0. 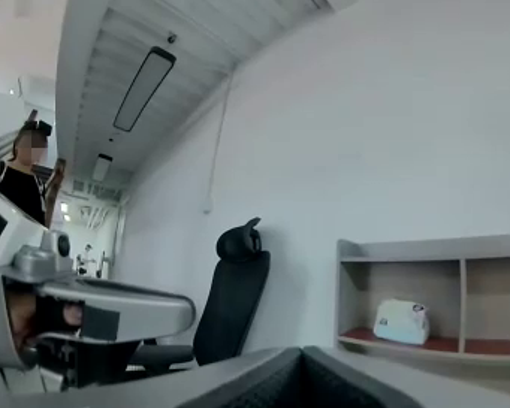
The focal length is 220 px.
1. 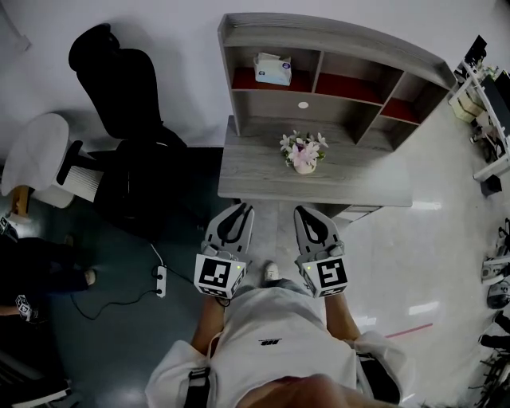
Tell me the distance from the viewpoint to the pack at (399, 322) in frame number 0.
16.4 in
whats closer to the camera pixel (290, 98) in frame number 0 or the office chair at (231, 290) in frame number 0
the office chair at (231, 290) in frame number 0
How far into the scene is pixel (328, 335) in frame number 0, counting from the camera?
24.7 in
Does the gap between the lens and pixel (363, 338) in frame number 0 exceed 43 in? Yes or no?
no
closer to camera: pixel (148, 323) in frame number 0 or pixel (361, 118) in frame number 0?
pixel (148, 323) in frame number 0
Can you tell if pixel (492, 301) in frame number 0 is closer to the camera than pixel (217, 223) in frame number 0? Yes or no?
yes
